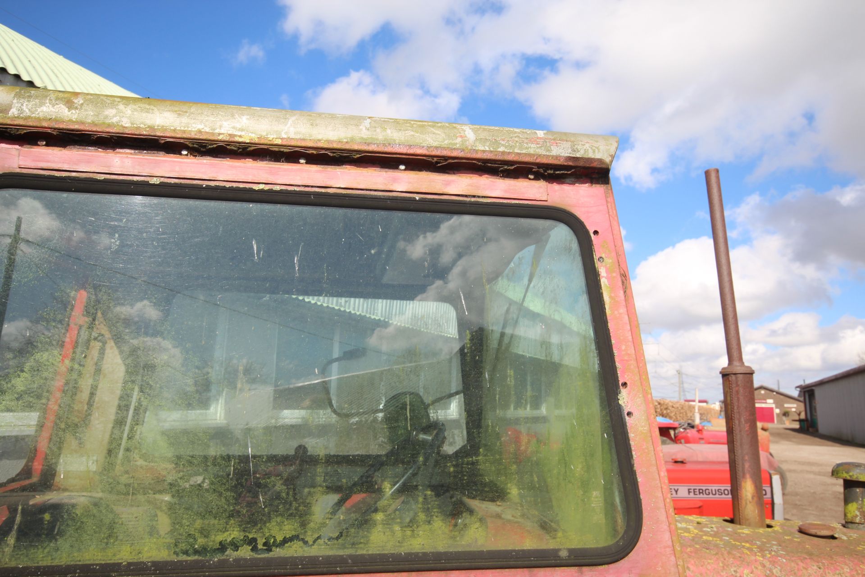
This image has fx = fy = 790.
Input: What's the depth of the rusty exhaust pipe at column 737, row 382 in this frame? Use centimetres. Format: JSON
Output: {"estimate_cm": 181}
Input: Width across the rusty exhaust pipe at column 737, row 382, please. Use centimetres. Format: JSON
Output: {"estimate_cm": 7}
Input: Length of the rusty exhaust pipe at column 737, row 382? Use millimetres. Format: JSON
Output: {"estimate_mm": 820}
